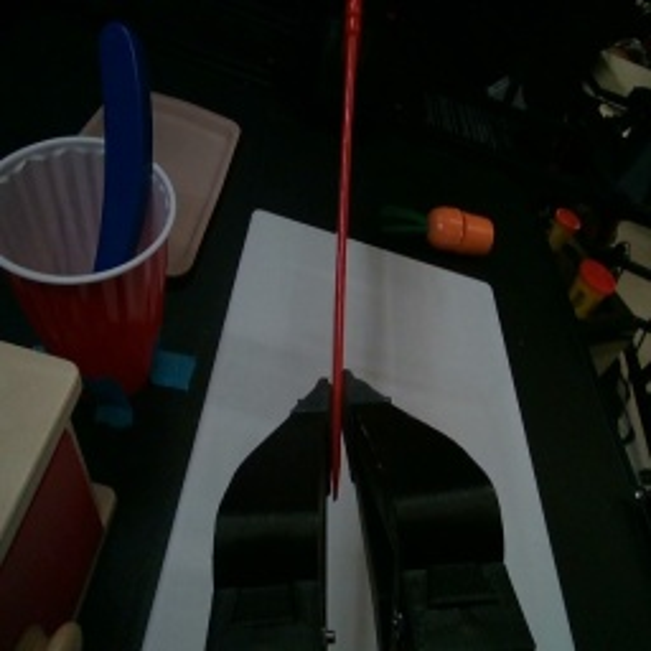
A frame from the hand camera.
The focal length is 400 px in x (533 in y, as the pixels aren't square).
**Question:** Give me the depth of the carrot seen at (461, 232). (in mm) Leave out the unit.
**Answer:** 491

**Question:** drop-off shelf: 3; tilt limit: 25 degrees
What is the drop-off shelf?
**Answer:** 3

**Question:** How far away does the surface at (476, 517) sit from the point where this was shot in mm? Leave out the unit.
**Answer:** 73

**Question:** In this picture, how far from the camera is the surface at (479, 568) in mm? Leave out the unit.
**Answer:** 72

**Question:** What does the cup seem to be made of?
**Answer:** Plastic

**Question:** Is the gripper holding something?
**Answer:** Yes, it is.

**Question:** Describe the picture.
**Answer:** A black gripper holds a thin red stick over a white board on a dark table, with a red cup holding a blue object on the left and a toy carrot on the right.

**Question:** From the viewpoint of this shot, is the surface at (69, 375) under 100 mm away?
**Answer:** No.

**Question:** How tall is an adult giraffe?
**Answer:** An adult giraffe is usually about 4.5 to 5.5 metres tall.

